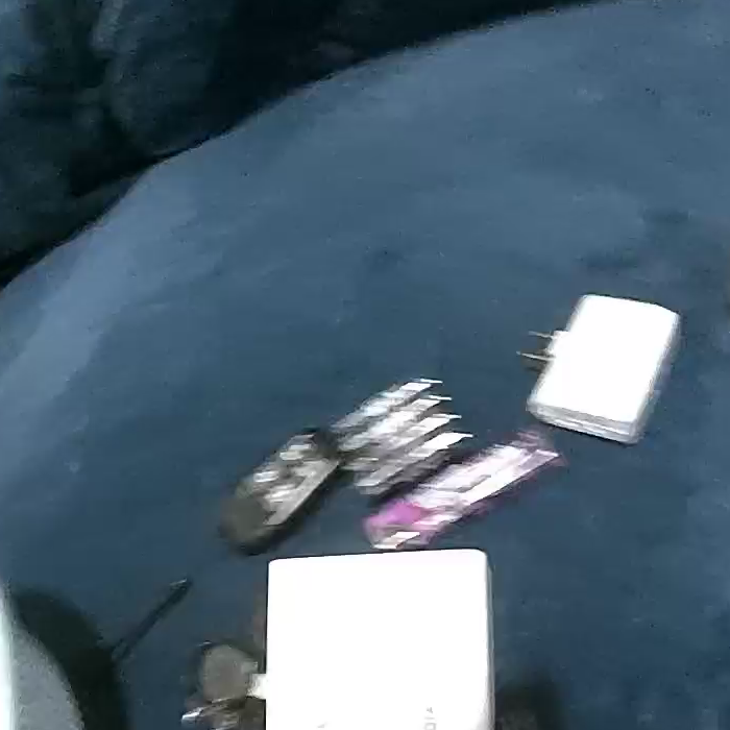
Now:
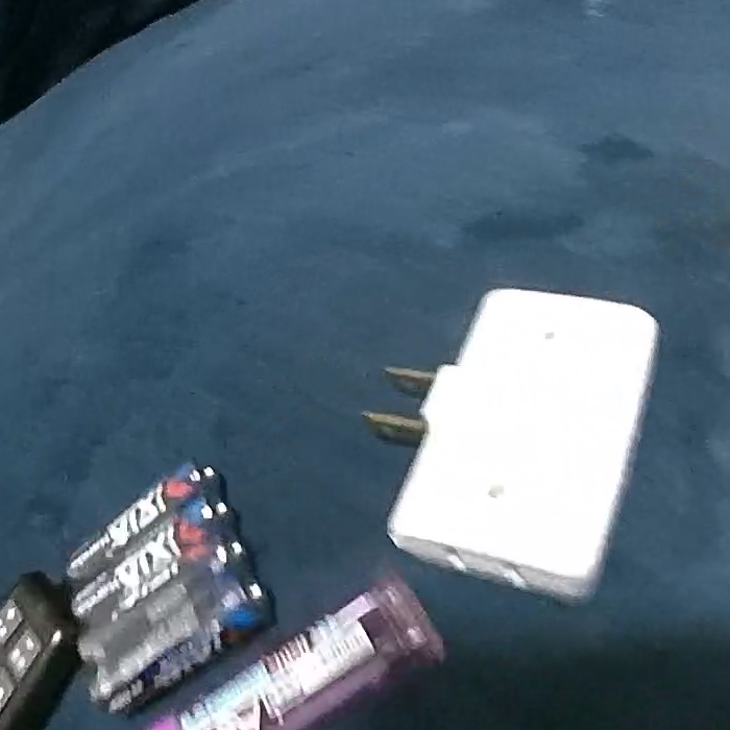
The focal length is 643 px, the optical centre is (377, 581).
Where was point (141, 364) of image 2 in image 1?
[380, 323]
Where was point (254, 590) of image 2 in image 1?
[462, 436]
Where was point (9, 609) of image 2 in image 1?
[296, 447]
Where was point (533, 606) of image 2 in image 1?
[603, 445]
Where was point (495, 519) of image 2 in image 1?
[587, 399]
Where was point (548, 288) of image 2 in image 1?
[619, 296]
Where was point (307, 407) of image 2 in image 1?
[488, 352]
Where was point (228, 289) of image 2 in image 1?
[436, 285]
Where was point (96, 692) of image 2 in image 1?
[361, 486]
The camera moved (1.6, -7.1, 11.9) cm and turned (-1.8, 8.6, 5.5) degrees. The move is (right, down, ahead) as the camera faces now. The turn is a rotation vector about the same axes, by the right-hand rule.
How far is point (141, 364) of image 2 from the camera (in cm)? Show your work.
In image 1: (380, 323)
Lens distortion: too large to triangulate
Estimated depth ~ 18.3 cm
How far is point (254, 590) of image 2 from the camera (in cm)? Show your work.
In image 1: (462, 436)
Lens distortion: small
With the camera's turn undone = (462, 436) rotated by (1.8, -8.6, -5.5) degrees = (350, 413)
Shift in y = 413 - 590 = -177 px
Pixels from centre = 413 - 581 = -168 px
Depth = (focal length * move down - pixels from centre * move ahead) / shift = (643 * (-7.1) - (-168) * 11.9) / (-177) = (-4565.3 - (-1999.2)) / (-177) = -2566.1 / (-177) = 14.5 cm
